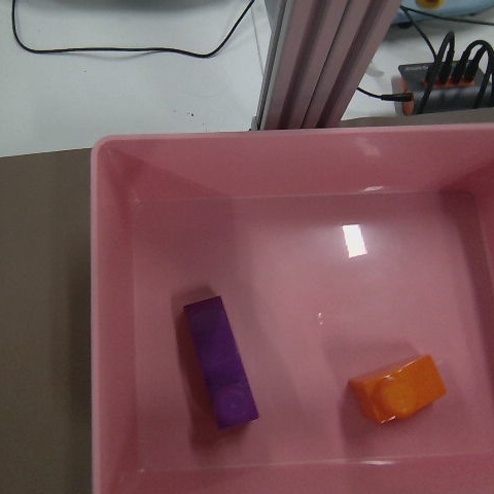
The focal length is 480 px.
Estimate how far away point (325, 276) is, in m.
0.41
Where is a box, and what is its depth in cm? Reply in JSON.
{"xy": [356, 249], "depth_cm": 41.1}
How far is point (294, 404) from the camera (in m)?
0.39
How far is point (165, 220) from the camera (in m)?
0.42
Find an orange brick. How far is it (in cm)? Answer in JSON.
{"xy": [395, 390], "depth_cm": 36.3}
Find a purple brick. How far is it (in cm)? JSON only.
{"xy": [216, 350], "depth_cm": 38.3}
